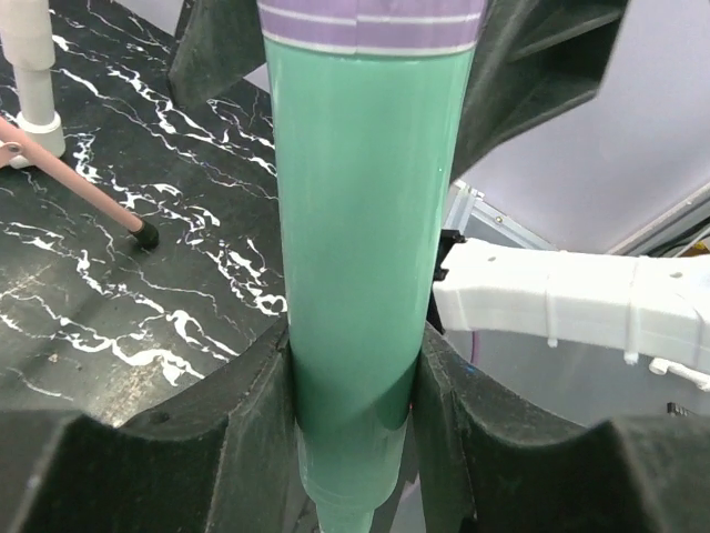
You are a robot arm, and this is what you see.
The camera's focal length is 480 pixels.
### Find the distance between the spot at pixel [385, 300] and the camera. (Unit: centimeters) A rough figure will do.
Roughly 10 centimeters.

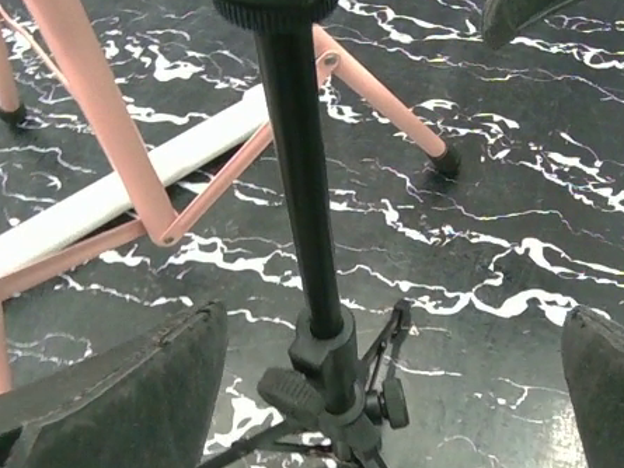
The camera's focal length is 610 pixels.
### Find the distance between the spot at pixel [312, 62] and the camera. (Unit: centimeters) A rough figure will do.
Roughly 11 centimeters.

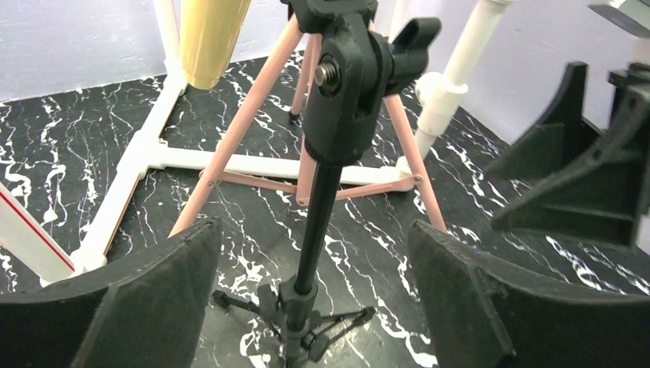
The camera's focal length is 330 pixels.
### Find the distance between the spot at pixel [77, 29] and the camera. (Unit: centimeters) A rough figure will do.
Roughly 49 centimeters.

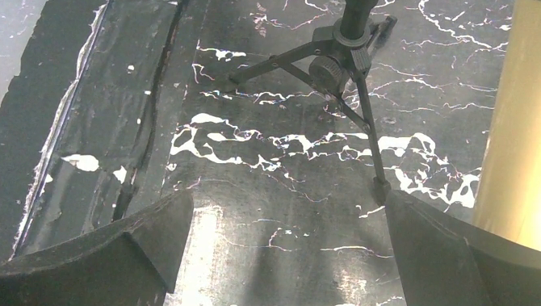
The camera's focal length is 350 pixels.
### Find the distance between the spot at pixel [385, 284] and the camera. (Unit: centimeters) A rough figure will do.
Roughly 25 centimeters.

